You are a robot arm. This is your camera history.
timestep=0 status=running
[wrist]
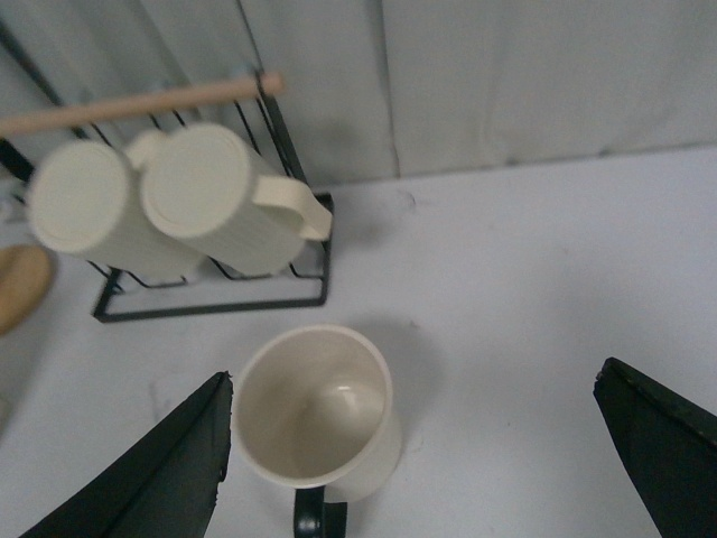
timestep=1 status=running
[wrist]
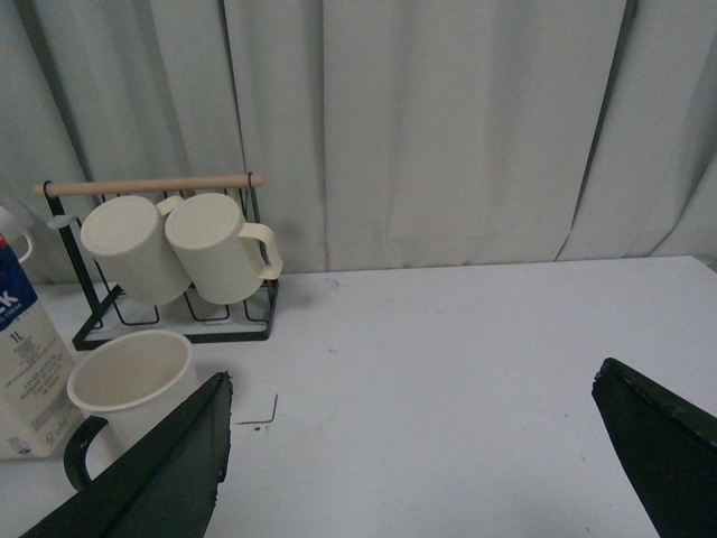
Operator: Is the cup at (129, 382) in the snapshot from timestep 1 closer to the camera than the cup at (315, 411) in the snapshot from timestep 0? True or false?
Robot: False.
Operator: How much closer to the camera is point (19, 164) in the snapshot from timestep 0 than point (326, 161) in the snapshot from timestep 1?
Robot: 19.5 centimetres.
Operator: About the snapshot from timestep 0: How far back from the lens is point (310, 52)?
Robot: 33.2 centimetres.
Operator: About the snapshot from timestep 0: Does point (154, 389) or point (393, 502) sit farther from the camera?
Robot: Point (154, 389).
